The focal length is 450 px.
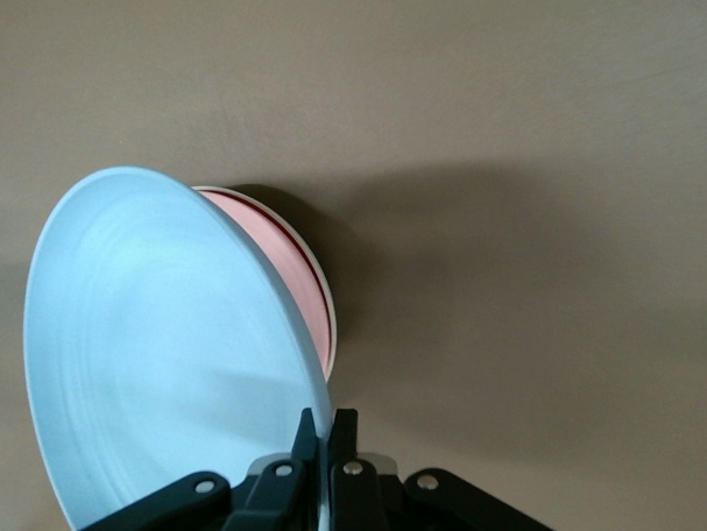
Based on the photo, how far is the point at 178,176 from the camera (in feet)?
1.18

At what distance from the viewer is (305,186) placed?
1.056 ft

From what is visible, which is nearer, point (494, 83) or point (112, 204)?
point (112, 204)

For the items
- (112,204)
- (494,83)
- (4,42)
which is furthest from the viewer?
(4,42)

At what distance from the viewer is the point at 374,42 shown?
28.0cm

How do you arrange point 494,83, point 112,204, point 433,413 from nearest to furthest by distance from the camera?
point 112,204, point 494,83, point 433,413

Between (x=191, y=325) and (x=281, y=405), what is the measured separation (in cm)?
6.1

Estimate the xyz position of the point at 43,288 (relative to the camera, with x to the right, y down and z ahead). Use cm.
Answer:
(-15.8, 1.2, 23.0)

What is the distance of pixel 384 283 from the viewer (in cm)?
31.7

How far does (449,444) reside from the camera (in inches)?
12.64

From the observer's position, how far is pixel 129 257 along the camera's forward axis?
0.726 feet

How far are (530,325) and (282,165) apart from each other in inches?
7.91

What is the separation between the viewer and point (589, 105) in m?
0.24

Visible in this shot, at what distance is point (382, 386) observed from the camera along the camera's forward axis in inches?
13.08

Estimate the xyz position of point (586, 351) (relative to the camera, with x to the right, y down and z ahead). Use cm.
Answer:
(14.2, 5.2, 27.1)

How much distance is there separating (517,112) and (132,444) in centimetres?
28.1

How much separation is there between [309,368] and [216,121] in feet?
0.84

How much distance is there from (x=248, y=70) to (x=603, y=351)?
297 millimetres

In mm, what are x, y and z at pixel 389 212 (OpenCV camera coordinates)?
(24, -35, 302)

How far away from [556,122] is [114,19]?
0.33 m

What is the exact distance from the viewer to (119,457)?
0.791ft

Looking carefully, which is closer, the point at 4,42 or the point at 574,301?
the point at 574,301

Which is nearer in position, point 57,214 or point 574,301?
point 57,214
